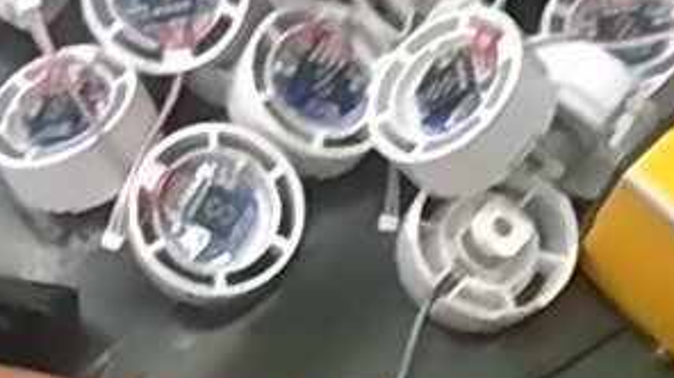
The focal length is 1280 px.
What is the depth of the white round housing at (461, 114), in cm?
40.7
